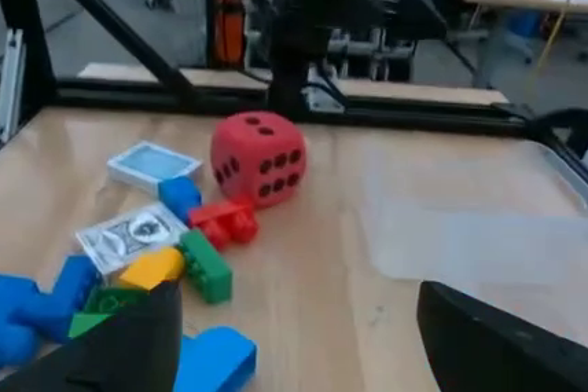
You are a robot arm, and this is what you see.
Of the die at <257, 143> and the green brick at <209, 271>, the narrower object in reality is the green brick.
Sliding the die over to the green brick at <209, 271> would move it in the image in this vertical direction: down.
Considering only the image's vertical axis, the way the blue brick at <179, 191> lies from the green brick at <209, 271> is up.
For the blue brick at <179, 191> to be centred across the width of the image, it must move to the right.
